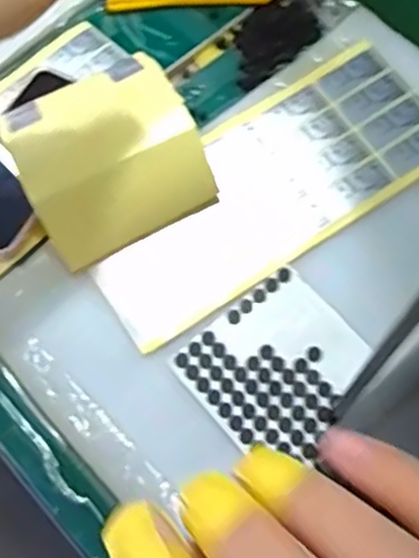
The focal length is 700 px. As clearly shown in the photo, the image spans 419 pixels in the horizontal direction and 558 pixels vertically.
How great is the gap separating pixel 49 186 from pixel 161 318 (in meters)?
0.115

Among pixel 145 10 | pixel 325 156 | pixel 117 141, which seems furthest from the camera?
pixel 145 10

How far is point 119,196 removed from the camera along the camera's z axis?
1.558 feet

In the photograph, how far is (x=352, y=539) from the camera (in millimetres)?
135

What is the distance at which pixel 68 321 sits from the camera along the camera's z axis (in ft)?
1.578

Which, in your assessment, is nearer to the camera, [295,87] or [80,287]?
[80,287]

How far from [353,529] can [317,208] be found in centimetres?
37.8

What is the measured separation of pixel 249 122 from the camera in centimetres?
52.6

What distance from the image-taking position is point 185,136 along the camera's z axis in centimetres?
47.0

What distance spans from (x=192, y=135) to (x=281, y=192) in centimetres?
8.0

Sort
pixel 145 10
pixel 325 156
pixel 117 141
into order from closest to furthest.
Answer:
pixel 117 141
pixel 325 156
pixel 145 10

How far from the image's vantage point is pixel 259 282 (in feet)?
1.571

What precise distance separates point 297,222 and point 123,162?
12.9 centimetres

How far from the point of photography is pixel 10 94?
0.544 meters

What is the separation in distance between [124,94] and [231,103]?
0.104 m

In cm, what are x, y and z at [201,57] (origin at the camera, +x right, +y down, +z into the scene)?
(-0.6, -18.0, 56.4)

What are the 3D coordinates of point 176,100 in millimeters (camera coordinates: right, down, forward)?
(-22, -123, 478)

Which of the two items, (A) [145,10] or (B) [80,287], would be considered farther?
(A) [145,10]

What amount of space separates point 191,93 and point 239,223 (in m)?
0.124

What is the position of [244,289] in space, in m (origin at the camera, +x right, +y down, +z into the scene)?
(0.024, 0.007, 0.480)

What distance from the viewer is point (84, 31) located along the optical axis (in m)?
0.570

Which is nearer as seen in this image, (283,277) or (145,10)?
(283,277)

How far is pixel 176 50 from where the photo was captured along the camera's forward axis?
0.564m
